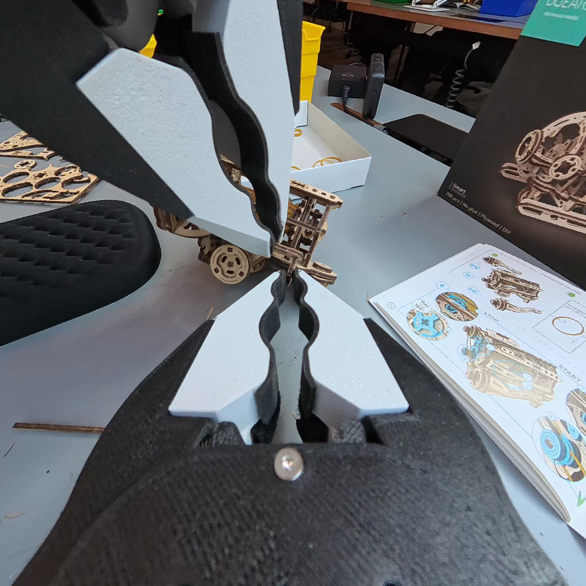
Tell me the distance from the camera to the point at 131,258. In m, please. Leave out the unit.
0.201
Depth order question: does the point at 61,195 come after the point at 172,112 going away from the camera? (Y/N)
Y
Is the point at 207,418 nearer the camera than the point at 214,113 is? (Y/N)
Y
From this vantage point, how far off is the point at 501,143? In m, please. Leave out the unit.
0.217
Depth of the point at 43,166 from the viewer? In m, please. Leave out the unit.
0.310
